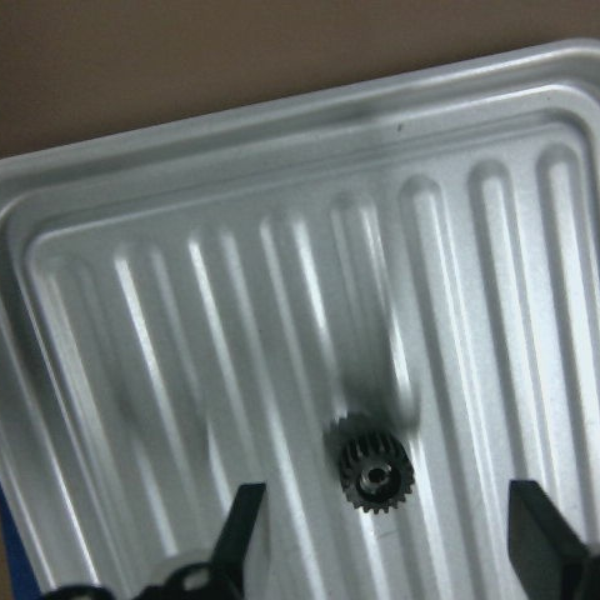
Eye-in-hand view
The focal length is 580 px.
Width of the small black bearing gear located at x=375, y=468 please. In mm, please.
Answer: 22 millimeters
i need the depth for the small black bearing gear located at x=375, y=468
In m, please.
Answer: 0.173 meters
